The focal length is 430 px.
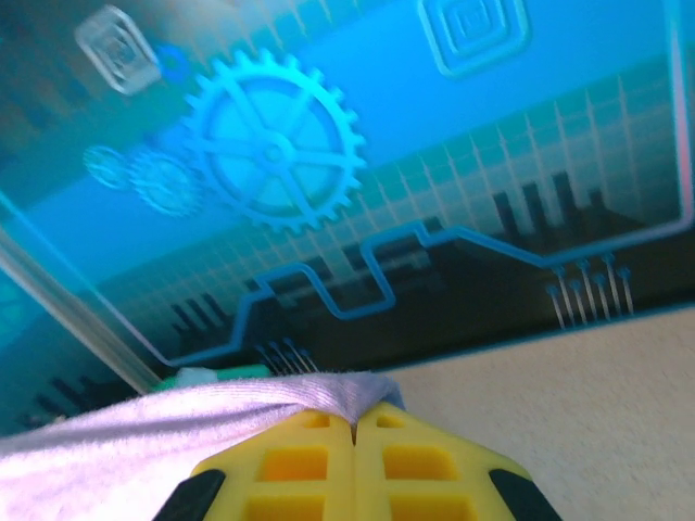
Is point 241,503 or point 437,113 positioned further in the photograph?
point 437,113

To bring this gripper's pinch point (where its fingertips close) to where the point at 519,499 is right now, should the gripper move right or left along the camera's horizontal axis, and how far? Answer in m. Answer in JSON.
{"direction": "right", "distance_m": 0.021}

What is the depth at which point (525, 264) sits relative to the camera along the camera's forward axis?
27.51 inches

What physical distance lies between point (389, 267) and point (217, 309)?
0.38 metres

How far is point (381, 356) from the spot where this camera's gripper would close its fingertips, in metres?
0.80

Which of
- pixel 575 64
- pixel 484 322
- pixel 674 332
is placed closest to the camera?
pixel 575 64

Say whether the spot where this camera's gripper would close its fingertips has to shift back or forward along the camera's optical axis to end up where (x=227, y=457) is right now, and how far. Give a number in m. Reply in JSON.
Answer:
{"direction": "back", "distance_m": 0.027}

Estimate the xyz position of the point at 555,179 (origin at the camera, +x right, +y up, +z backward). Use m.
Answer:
(0.298, 0.123, -0.611)

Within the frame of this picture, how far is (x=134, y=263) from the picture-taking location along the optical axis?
84.4cm

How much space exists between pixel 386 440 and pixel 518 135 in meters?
0.60

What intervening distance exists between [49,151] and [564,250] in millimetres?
872

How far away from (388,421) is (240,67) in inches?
24.20

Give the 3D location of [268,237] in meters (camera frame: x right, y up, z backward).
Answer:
(-0.142, 0.049, -0.754)

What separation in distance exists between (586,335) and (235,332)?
678mm

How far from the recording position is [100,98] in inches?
25.48

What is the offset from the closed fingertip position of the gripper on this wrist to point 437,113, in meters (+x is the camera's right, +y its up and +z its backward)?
(0.120, 0.244, -0.492)

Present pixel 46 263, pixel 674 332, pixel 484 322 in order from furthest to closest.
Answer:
pixel 46 263 > pixel 484 322 > pixel 674 332

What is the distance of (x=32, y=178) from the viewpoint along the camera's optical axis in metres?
0.76

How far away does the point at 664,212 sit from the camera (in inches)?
24.09

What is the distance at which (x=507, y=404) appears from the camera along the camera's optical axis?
2.257 feet

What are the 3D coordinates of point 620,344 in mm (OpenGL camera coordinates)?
(435, -128, -675)

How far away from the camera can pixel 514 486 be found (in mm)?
58

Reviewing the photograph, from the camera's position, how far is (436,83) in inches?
22.12

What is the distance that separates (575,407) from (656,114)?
422 mm

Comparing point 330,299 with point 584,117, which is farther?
point 330,299

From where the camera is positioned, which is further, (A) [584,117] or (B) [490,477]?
(A) [584,117]

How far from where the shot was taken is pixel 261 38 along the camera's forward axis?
563 mm
